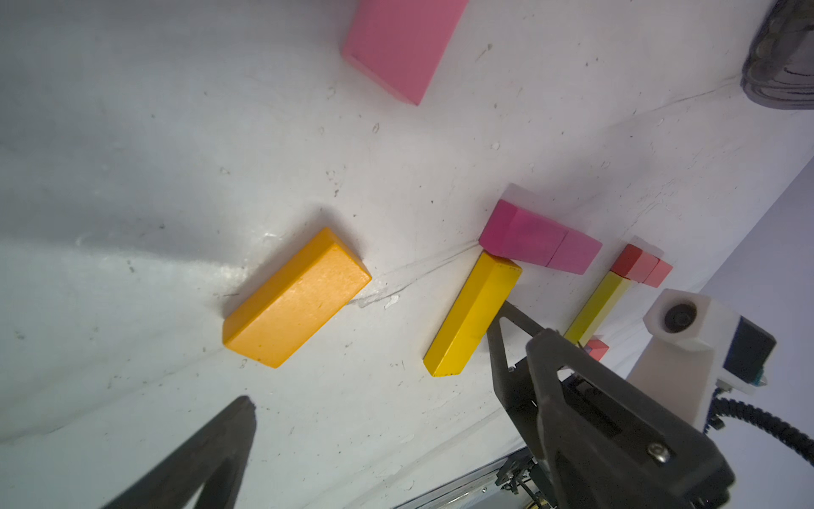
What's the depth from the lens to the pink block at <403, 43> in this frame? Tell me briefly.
Around 93 mm.
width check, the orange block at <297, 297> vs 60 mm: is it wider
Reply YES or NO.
NO.
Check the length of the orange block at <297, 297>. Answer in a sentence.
I'd guess 62 mm.
